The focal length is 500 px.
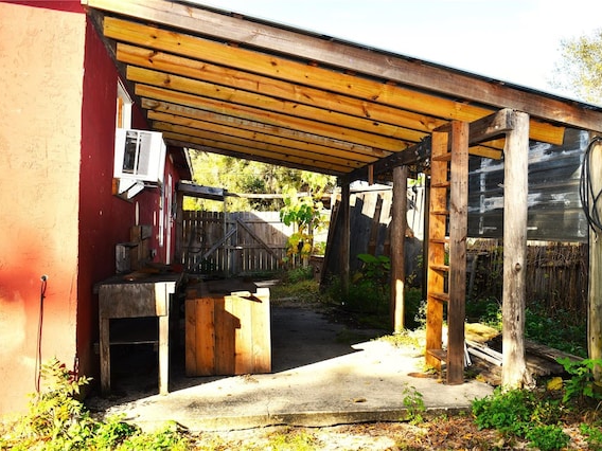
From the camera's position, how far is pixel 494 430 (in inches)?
152

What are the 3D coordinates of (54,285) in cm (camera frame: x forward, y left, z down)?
(386, 188, 46)

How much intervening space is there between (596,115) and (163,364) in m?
4.64

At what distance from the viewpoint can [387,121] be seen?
5792 mm

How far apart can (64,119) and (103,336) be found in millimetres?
1821

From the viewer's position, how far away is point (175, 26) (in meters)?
3.99

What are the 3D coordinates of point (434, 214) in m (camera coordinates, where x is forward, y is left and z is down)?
(5.50, -1.49, -0.12)

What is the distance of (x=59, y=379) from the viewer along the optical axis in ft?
12.3

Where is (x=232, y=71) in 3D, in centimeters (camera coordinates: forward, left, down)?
(513, 70, -159)

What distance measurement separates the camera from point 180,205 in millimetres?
13990

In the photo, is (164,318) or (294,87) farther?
(294,87)

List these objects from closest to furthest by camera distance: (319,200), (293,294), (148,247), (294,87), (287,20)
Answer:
(287,20) < (294,87) < (148,247) < (293,294) < (319,200)

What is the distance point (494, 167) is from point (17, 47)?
6.17 meters

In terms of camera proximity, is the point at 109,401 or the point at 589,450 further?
the point at 109,401

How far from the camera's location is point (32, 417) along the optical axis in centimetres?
358

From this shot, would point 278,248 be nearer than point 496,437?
No

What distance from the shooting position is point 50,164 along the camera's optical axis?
388 cm

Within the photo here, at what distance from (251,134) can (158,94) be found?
71.5 inches

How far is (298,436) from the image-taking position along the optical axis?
375cm

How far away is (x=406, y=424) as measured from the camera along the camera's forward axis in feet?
13.3

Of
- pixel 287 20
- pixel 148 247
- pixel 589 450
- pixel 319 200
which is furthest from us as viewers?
pixel 319 200

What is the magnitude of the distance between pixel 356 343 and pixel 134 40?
461cm

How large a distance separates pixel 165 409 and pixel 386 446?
1.77m
